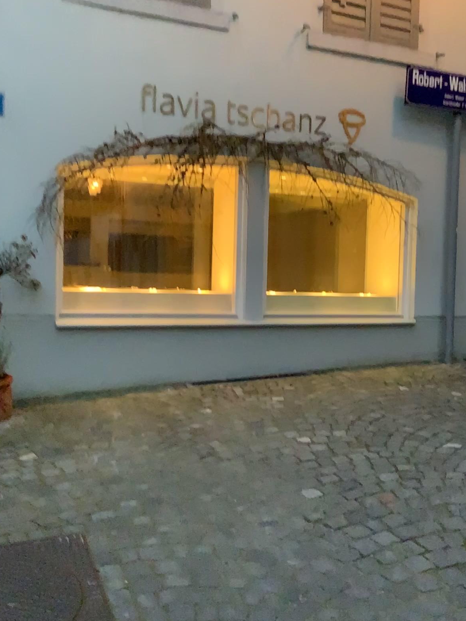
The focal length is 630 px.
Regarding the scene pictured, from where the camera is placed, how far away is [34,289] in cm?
465

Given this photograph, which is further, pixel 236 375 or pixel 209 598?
pixel 236 375

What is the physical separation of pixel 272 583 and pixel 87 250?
10.8ft

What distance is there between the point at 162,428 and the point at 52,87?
2602 millimetres

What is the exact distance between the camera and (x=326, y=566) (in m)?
2.37

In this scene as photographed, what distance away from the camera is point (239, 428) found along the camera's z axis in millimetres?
3874

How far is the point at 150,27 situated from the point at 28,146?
1339mm

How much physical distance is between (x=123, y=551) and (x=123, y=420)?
1.60 meters

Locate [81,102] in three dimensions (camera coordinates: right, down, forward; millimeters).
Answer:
(-1120, -1548, 4647)

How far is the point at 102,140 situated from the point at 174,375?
1.87 metres

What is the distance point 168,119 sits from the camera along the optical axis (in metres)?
4.86

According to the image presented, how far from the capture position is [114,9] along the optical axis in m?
4.70

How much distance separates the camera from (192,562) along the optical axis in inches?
93.5

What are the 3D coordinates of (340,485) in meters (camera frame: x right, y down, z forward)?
(0.52, 0.84, 3.05)

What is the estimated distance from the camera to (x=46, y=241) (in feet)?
15.3

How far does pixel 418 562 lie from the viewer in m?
2.39

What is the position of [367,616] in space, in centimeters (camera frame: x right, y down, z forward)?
(44, 100, 208)

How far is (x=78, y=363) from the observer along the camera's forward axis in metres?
4.78

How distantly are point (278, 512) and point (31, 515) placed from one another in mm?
1063
